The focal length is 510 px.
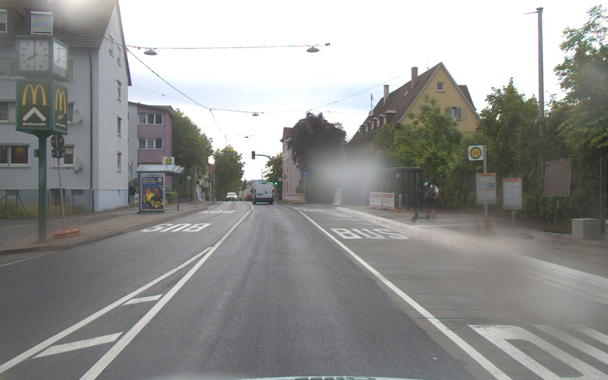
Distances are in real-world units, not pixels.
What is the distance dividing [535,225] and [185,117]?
54.9 meters

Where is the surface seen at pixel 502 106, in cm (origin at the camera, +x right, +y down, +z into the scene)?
(899, -356, 2374)

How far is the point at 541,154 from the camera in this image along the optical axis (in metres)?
20.2

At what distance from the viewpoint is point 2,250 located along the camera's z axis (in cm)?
1292

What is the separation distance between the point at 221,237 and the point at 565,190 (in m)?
12.1

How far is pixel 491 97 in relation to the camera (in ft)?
78.8

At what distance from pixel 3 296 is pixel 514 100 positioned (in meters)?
21.7

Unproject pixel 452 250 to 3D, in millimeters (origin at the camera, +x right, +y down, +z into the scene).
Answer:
(3623, 1544, 12951)

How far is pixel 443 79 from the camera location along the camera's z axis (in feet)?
176

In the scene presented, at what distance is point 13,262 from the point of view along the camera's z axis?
11.2 m

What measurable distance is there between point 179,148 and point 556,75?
58.8m

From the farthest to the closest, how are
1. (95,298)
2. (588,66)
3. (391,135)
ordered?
(391,135)
(588,66)
(95,298)

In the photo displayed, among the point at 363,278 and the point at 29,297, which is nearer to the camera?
the point at 29,297

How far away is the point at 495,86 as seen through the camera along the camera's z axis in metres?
24.1

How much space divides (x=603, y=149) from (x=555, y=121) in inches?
141

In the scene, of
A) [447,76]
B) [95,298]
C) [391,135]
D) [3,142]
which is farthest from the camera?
[447,76]

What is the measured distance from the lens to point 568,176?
17.9 metres

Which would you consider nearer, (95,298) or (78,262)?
(95,298)

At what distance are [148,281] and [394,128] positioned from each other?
41.1 meters

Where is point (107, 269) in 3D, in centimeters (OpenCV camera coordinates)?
(-397, 156, 1008)

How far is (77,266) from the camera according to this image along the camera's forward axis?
10506mm

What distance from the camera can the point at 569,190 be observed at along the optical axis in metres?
17.7

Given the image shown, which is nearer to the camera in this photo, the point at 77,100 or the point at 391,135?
the point at 77,100
